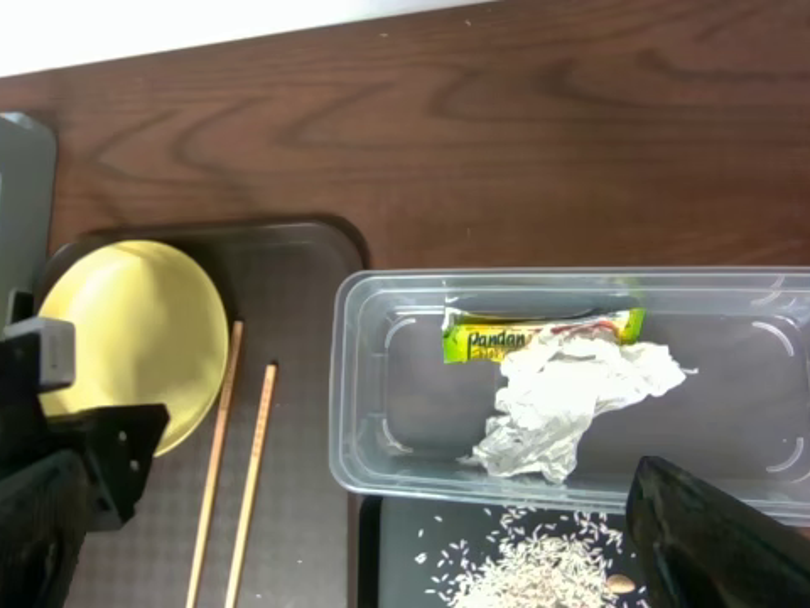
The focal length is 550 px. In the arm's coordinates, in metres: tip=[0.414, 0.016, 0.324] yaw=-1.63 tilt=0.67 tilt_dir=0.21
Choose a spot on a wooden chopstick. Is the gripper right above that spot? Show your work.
Wooden chopstick: at (272, 369)
Going straight down, the gripper lands at: (444, 440)
Gap right in the image: about -0.137 m
Gap up in the image: about 0.055 m
Image right, in the arm's axes = (cos(yaw), sin(yaw)) = (cos(-1.63), sin(-1.63)) = (-0.059, -0.998)
Image up, in the arm's axes = (-sin(yaw), cos(yaw)) = (0.998, -0.059)
Move = gap right * image right + gap up * image up = -0.137 * (-0.059, -0.998) + 0.055 * (0.998, -0.059) = (0.063, 0.133) m
Goal = tip + move = (0.414, 0.016) + (0.063, 0.133) = (0.477, 0.149) m
Length of the move = sqrt(0.063^2 + 0.133^2) = 0.147 m
Lined up (within 0.02 m)? 0.147 >= 0.02, so no
